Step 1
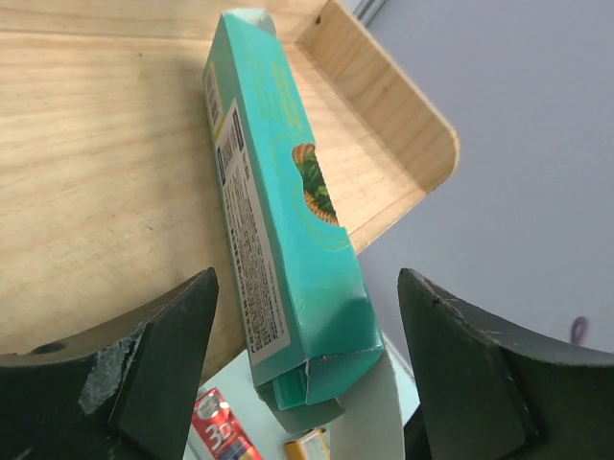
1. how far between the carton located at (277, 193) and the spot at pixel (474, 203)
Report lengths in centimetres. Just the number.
62.7
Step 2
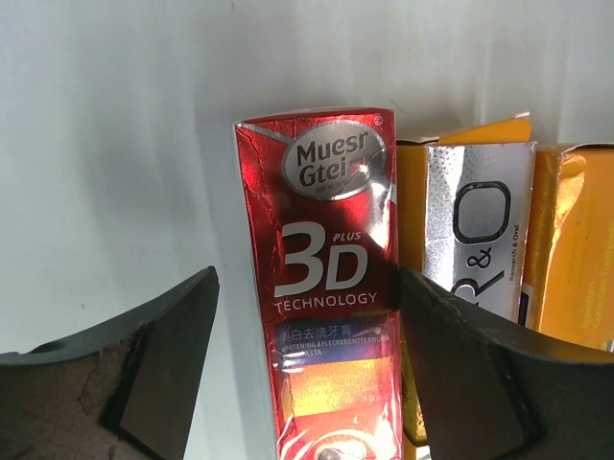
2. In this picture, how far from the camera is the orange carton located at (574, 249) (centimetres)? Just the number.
14.6
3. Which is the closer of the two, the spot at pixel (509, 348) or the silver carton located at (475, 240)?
spot at pixel (509, 348)
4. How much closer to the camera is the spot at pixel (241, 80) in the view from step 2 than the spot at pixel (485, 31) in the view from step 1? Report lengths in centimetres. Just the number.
44.1
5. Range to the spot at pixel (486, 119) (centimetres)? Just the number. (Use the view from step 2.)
17.6
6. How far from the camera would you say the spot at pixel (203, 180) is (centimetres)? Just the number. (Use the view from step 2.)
15.9
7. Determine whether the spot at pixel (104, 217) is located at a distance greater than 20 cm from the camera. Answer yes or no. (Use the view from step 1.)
no
